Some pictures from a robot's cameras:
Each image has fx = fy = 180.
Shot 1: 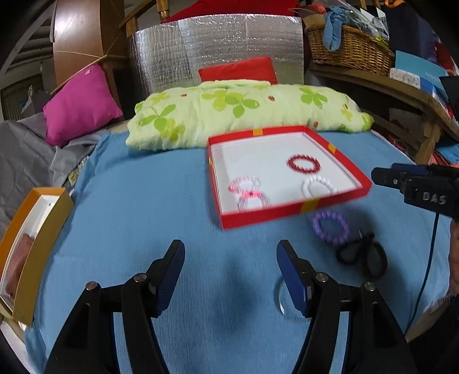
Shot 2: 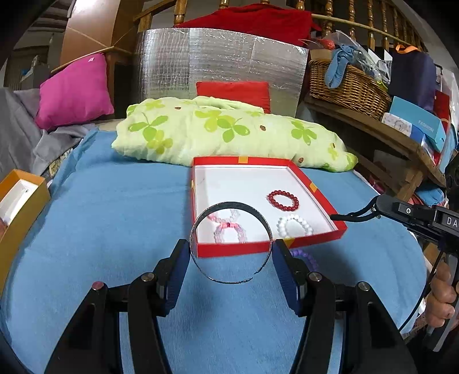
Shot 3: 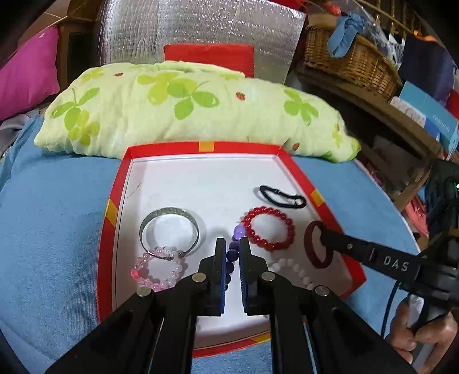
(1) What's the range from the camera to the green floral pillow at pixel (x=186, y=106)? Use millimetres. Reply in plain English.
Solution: 252 mm from the camera.
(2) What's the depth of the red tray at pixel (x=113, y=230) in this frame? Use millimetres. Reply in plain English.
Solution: The depth is 156 mm.
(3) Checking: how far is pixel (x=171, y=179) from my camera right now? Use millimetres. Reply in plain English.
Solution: Depth: 236 mm.
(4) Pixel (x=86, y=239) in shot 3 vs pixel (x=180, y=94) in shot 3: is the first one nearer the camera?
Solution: Yes.
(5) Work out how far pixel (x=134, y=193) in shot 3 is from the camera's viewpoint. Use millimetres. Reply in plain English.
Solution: Somewhere near 207 mm.
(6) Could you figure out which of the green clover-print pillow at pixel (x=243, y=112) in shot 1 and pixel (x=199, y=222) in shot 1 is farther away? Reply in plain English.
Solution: I'd go with the green clover-print pillow at pixel (x=243, y=112) in shot 1.
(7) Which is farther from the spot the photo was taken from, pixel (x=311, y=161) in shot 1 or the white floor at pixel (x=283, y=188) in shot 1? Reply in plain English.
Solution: Pixel (x=311, y=161) in shot 1 lies farther out.
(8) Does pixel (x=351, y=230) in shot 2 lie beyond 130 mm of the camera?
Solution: Yes.
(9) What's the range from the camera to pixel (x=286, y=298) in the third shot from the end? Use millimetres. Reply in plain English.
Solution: Looks like 162 mm.
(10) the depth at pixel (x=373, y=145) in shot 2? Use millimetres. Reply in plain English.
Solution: Depth: 733 mm.
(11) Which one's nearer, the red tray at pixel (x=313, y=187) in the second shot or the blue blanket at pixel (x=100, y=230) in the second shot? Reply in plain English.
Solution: The blue blanket, I think.
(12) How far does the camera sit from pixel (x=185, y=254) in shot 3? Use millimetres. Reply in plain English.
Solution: Depth: 163 mm.
